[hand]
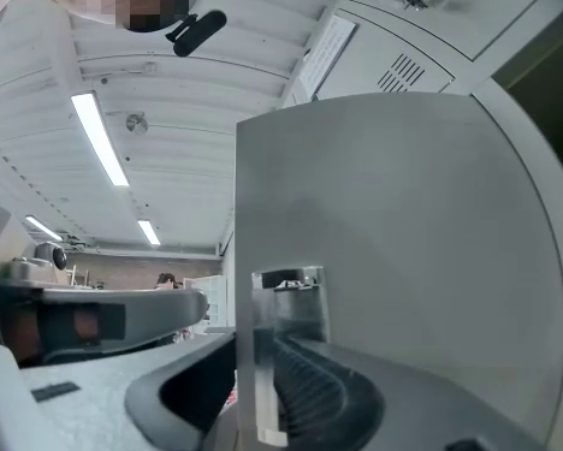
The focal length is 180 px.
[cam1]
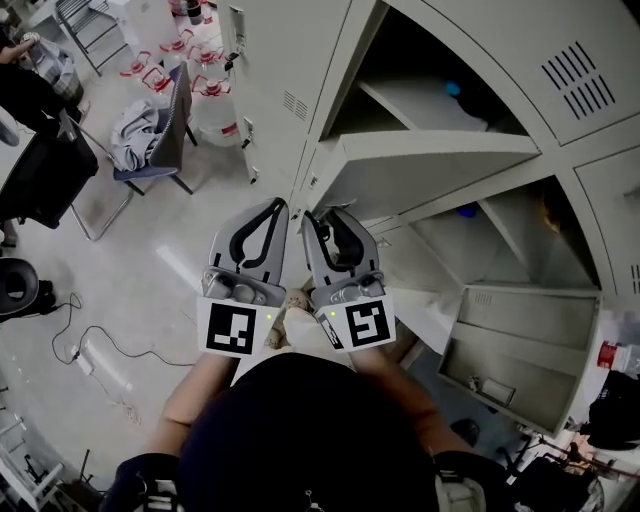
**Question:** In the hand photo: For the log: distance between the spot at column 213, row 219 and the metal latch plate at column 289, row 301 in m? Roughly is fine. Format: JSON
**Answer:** {"estimate_m": 3.5}

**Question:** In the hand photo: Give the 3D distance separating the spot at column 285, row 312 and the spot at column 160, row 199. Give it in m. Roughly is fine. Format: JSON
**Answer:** {"estimate_m": 3.1}

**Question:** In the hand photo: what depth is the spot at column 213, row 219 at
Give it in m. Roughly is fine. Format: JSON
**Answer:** {"estimate_m": 3.4}

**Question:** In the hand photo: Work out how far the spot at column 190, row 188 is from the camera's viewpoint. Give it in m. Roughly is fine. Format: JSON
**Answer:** {"estimate_m": 2.4}

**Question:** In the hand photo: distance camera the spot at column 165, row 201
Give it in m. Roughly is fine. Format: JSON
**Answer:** {"estimate_m": 2.6}

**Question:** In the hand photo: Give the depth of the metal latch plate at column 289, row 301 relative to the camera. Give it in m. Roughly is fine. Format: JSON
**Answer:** {"estimate_m": 0.1}

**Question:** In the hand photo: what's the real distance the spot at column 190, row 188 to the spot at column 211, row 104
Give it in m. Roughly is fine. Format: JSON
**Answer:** {"estimate_m": 1.3}

